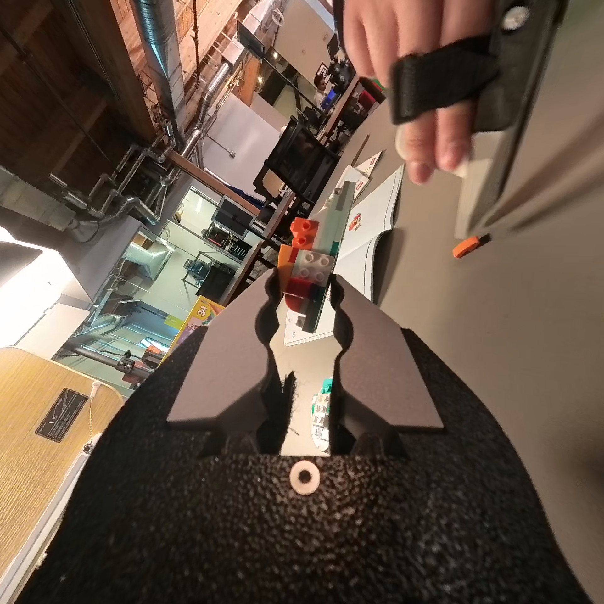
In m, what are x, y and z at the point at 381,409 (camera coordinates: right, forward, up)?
(0.021, 0.066, -0.028)

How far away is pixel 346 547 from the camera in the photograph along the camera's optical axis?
41mm

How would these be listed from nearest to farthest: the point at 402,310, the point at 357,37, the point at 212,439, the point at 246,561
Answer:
the point at 246,561, the point at 212,439, the point at 357,37, the point at 402,310

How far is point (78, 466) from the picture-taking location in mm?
356

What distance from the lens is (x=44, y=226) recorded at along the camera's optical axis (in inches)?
138.41

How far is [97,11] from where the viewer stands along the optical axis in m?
2.292

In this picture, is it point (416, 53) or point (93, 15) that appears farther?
point (93, 15)

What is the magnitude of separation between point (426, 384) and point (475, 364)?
3.36 inches

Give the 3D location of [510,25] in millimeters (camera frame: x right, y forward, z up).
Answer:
(77, 94, 102)

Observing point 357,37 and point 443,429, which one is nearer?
point 443,429

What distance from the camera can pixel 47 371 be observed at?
39.7 cm

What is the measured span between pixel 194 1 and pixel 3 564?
5.355 meters

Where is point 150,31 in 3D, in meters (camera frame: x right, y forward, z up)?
(-1.592, 2.663, 2.838)

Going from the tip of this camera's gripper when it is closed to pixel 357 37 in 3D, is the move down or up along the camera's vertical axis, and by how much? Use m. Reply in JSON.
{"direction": "up", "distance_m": 0.133}

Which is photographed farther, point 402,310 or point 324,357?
point 324,357

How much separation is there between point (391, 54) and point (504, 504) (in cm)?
19.1

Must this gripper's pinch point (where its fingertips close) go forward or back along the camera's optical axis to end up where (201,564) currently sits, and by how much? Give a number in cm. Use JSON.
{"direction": "back", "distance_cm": 11.3}

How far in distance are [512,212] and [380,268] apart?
0.377ft

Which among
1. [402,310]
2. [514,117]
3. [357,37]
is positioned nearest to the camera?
[514,117]

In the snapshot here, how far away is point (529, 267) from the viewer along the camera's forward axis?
136mm

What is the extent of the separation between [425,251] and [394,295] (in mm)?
45

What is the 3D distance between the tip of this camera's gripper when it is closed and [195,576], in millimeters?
128

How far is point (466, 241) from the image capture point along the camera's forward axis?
175mm

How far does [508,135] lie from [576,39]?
17.8 cm

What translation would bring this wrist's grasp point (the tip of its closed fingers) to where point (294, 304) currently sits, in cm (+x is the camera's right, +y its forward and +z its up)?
(-0.4, -2.1, -1.7)

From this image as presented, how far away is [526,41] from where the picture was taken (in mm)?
94

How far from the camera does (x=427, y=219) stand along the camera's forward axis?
236mm
